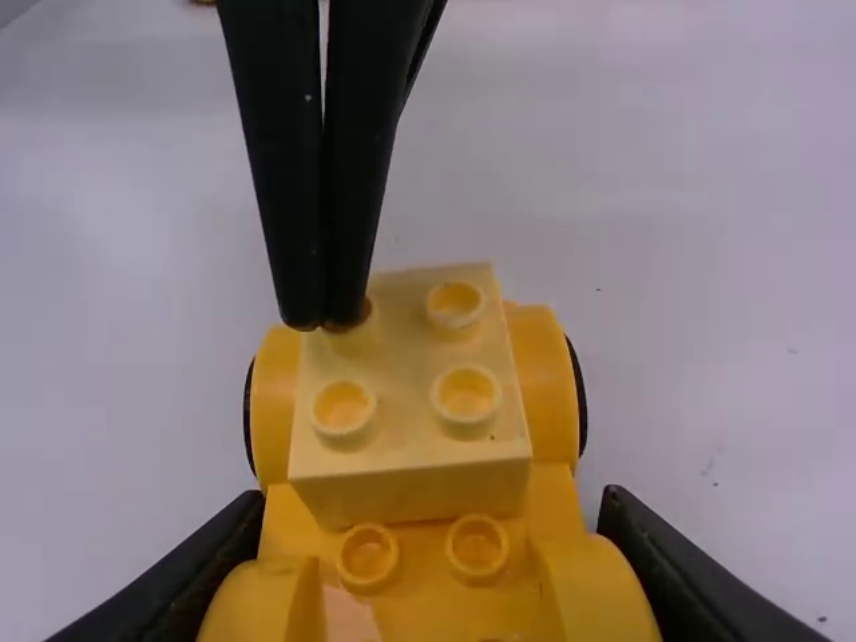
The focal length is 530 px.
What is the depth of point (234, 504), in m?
0.09
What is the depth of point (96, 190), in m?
0.20
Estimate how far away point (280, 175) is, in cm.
6.2
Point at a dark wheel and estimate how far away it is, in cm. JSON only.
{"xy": [575, 361], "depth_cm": 9.8}
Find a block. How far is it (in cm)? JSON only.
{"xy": [408, 428], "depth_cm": 7.2}
